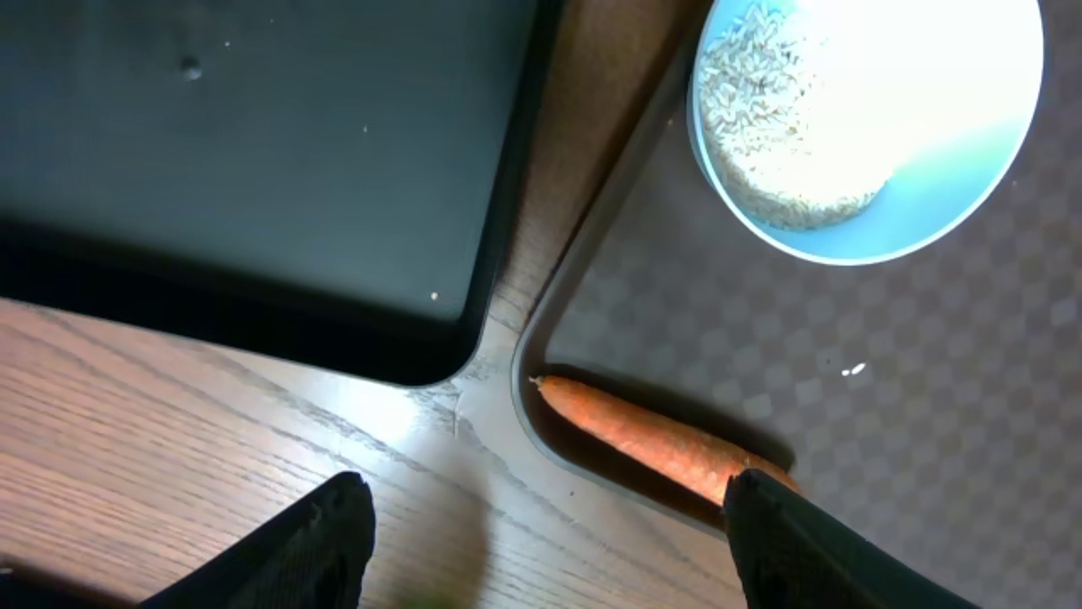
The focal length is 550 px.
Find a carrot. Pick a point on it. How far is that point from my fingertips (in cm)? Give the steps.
Where the fingertips would meet: pixel (539, 500), depth ≈ 9.5 cm
Carrot: pixel (666, 445), depth ≈ 23.5 cm
Forward = object depth − fingertip depth = 23.5 − 9.5 = 14.0 cm
Right of the fingertips ≈ 5.3 cm
Down from the fingertips ≈ 2.6 cm
Straight-line distance = √(forward² + right² + down²) = √(14.0² + 5.3² + 2.6²) = 15.2 cm
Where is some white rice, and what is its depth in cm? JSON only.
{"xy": [802, 168], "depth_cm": 21.4}
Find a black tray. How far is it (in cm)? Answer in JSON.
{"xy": [261, 205], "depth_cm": 22.3}
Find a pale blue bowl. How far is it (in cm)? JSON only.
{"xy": [959, 48], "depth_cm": 20.0}
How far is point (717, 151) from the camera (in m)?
0.208
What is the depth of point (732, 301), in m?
0.243
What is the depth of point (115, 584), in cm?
26.1
